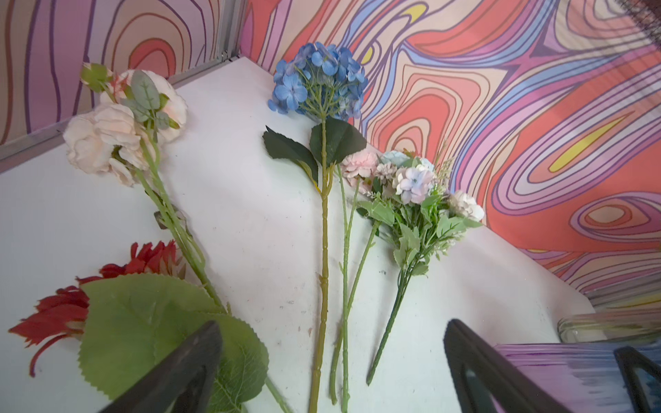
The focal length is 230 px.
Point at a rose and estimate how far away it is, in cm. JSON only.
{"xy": [121, 135], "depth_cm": 21.2}
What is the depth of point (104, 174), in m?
0.234
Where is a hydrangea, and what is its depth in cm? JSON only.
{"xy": [321, 81], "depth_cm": 41.3}
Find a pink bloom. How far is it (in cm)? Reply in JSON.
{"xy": [359, 165], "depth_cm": 40.2}
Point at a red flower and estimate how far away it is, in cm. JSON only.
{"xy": [61, 314], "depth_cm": 12.8}
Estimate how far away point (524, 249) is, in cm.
67.1
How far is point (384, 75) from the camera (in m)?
0.491
